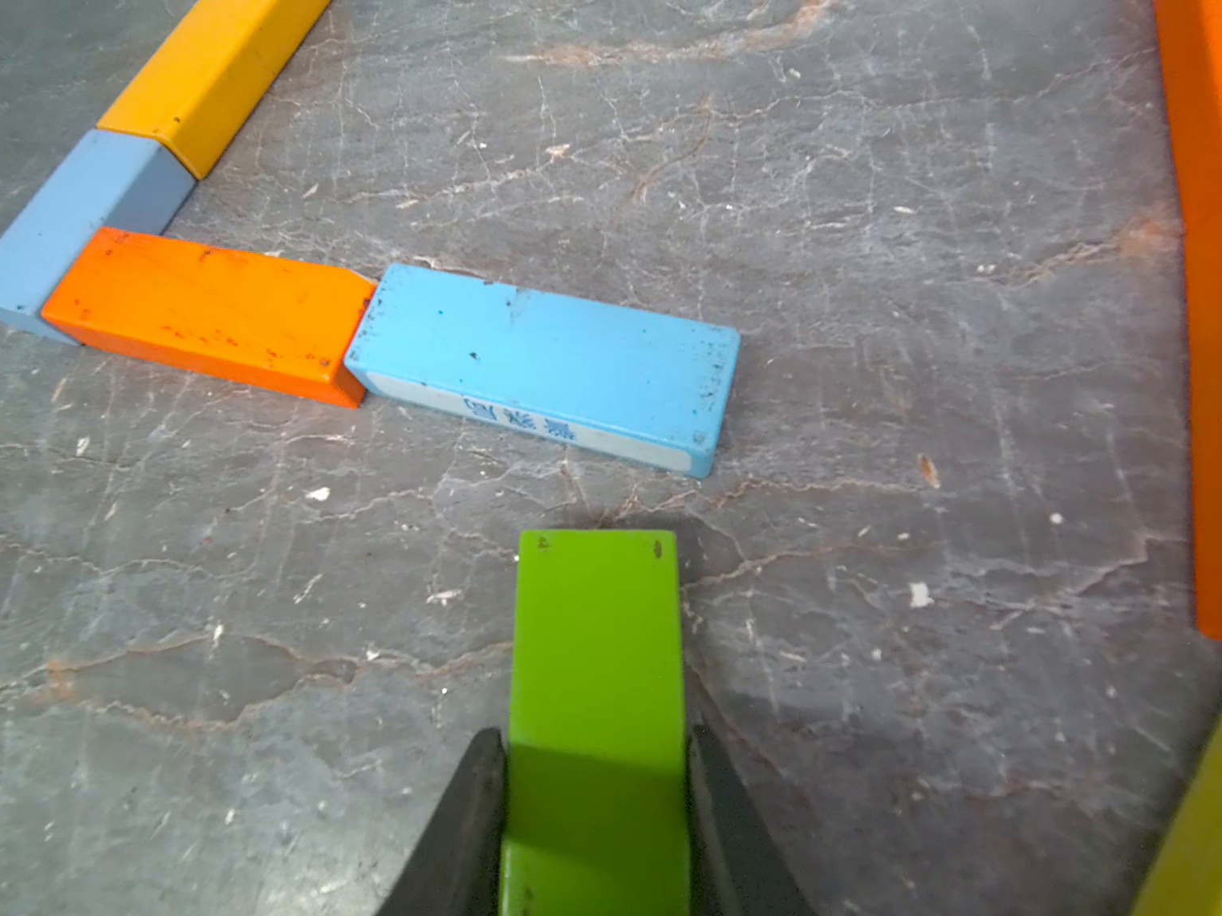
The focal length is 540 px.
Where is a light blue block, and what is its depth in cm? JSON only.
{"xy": [611, 378], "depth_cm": 11.5}
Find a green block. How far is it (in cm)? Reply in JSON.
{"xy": [594, 840], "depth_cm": 8.3}
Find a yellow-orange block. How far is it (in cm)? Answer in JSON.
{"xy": [188, 102], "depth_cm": 16.5}
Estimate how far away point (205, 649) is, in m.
0.118
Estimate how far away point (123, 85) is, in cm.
19.7
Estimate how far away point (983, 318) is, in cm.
12.5
